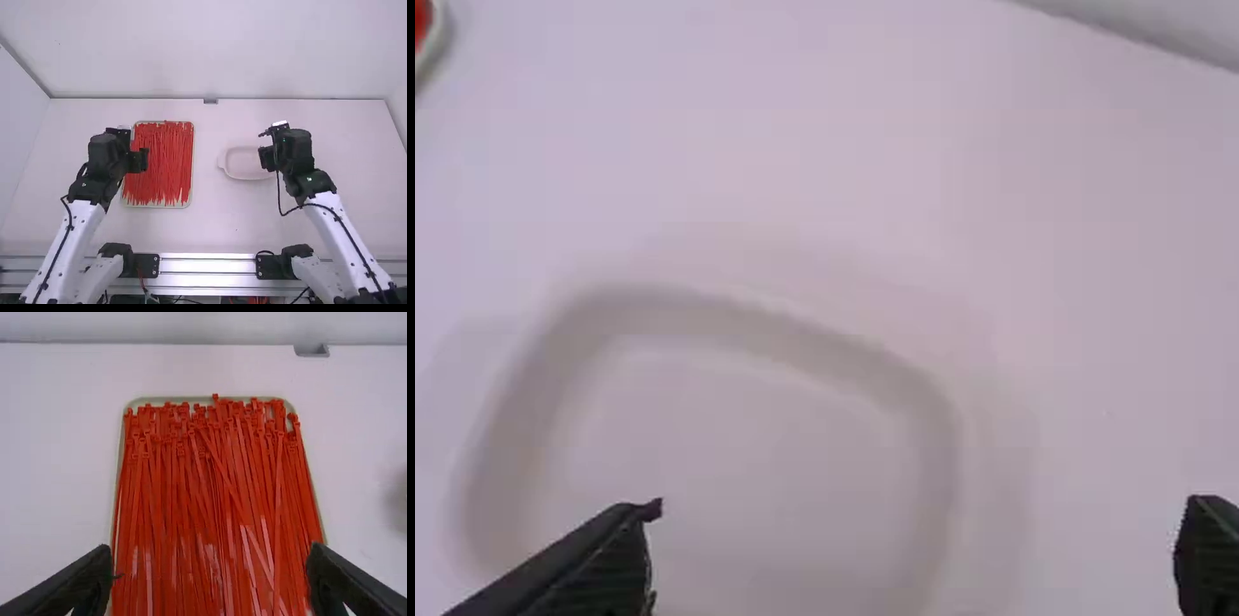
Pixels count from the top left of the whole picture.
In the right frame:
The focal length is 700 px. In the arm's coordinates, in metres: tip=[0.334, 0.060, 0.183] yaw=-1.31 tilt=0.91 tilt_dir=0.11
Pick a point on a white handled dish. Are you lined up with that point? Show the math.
White handled dish: pixel (710, 386)
Where the gripper would land if lowered straight down: (825, 588)
Error right in the image ≈ -0.057 m
Error up in the image ≈ 0.085 m
Image right, in the arm's axes = (cos(yaw), sin(yaw)) = (cos(-1.31), sin(-1.31)) = (0.258, -0.966)
Image up, in the arm's axes = (-sin(yaw), cos(yaw)) = (0.966, 0.258)
Move = error right × image right + error up × image up = -0.057 × (0.258, -0.966) + 0.085 × (0.966, 0.258) = (0.067, 0.077) m
Goal = tip + move = (0.334, 0.060) + (0.067, 0.077) = (0.401, 0.137) m
Length of the move = √(0.067² + 0.077²) = 0.102 m
Lined up (within 0.02 m)? 0.102 ≥ 0.02, so no
